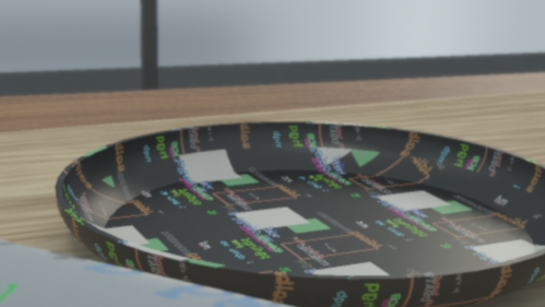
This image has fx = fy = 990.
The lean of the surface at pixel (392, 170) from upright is 58°.
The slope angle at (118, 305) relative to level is 5°.
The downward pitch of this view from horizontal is 15°.
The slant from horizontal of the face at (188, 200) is 0°.
